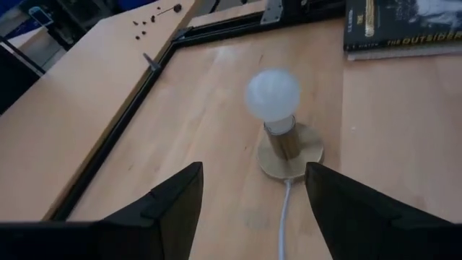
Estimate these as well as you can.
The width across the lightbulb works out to two inches.
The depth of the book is fifteen inches.
